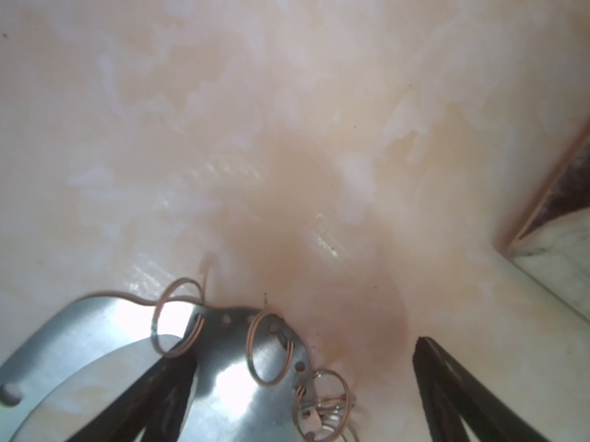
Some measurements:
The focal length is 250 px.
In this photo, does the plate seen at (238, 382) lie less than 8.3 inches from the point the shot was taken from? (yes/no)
yes
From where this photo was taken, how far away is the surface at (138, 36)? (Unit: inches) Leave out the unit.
3.4
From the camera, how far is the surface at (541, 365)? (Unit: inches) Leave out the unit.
4.4
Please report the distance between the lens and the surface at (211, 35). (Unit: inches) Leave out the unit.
3.4
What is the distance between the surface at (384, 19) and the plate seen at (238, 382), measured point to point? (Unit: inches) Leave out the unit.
5.7
